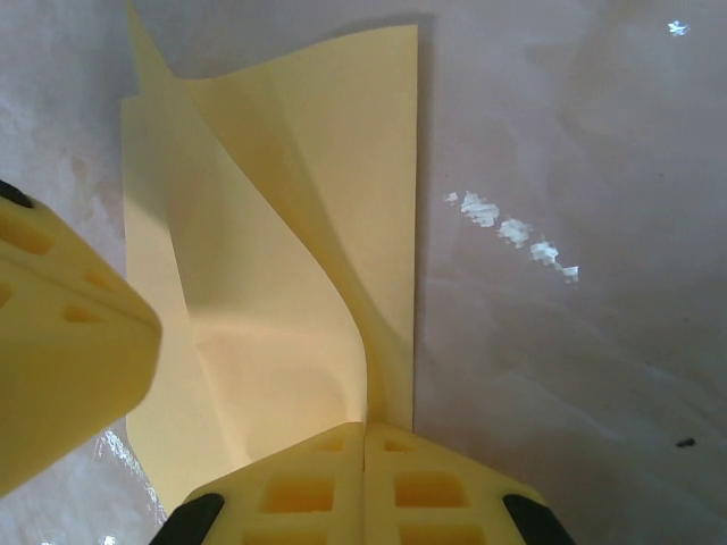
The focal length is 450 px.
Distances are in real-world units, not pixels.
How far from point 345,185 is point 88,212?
97 millimetres

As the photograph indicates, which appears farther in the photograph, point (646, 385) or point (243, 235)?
point (243, 235)

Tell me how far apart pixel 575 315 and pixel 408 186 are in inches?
1.49

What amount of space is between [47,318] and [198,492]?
0.033 m

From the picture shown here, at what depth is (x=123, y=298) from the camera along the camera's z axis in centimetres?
8.0

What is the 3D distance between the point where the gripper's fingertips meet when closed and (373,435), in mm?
12

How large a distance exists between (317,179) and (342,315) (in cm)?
2.9

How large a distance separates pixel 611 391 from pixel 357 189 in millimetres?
59

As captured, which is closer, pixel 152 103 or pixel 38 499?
pixel 152 103

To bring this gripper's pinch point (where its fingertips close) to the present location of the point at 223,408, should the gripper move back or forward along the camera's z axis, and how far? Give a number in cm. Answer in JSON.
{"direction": "forward", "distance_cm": 2.1}

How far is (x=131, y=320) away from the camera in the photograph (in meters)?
0.076

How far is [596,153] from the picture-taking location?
0.231ft

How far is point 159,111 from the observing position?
4.68 inches

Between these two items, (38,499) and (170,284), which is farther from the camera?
(38,499)

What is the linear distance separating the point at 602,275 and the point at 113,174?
0.133 metres

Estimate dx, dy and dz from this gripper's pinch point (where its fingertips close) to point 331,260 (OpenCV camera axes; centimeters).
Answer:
(-0.8, -3.9, 0.1)

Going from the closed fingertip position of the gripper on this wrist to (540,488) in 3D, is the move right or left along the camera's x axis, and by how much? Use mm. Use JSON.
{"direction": "right", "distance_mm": 31}

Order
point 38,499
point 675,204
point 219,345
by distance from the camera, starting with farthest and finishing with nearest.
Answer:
1. point 38,499
2. point 219,345
3. point 675,204

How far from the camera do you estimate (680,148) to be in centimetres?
6.5

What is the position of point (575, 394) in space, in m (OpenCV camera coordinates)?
(0.036, 0.020, 0.075)

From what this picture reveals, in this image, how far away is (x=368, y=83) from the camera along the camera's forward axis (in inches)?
3.49

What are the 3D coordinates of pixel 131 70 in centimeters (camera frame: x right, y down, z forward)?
(-6.6, -5.8, 12.5)

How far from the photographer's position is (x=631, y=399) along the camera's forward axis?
71 mm

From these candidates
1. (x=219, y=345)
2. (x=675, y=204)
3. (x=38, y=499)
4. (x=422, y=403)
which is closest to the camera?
(x=675, y=204)

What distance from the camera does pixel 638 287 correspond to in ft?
0.227

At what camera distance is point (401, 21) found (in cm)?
8.5

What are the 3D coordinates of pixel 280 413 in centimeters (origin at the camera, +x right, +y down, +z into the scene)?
(-2.0, 3.2, 10.5)
